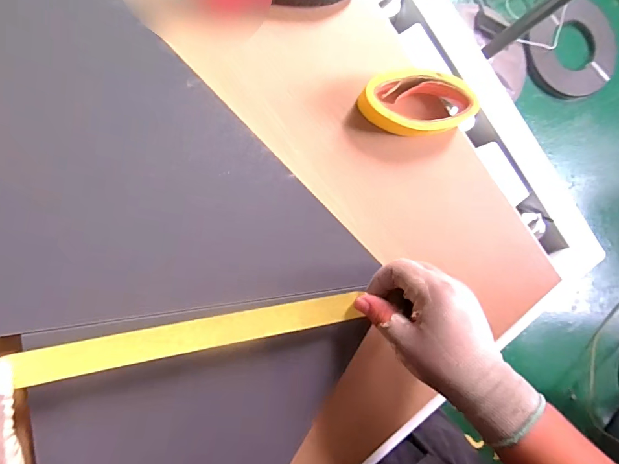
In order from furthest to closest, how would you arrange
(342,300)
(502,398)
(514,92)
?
(514,92) > (342,300) > (502,398)

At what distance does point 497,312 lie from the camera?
0.440m

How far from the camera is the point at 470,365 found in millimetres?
290

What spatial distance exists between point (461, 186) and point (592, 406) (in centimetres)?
162.0

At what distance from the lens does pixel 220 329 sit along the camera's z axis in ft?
1.100

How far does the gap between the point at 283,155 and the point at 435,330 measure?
217 mm

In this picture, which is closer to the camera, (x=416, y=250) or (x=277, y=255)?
(x=277, y=255)

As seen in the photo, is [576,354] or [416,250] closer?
[416,250]

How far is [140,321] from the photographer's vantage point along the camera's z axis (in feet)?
1.145

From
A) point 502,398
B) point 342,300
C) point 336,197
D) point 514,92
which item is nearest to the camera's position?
point 502,398

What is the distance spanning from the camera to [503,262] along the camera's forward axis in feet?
1.434

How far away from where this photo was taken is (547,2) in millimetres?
1043

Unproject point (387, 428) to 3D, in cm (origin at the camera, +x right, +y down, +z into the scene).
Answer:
(8.3, 21.0, 40.4)

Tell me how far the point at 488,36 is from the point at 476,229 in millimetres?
1252

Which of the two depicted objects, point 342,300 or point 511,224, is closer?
point 342,300

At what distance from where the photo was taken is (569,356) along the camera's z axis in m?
1.478

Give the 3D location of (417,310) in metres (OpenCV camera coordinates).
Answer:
(0.089, 0.065, 0.312)

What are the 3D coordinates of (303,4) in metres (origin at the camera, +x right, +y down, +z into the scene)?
(-0.006, -0.233, 0.386)

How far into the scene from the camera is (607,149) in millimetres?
1501

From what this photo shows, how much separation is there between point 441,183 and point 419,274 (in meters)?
0.144

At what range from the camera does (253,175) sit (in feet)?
1.205

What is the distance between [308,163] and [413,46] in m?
0.183

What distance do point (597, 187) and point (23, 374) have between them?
74.60 inches
